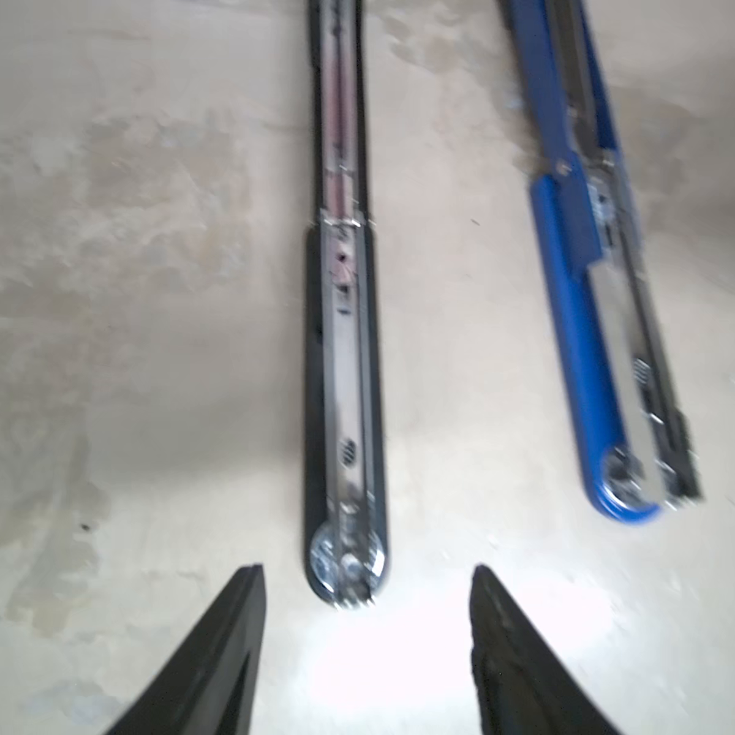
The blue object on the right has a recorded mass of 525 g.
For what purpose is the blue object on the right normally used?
Fastening sheets of paper together
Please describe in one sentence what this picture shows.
Two opened staplers, one black and one blue, lie on a pale, marked surface, with the dark fingers of a gripper visible at the bottom edge.
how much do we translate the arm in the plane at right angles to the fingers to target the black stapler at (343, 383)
0.6 cm left, then 0.4 cm up
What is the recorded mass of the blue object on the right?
525 g
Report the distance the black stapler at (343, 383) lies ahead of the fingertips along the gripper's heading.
8.2 cm
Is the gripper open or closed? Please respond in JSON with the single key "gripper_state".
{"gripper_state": "open"}
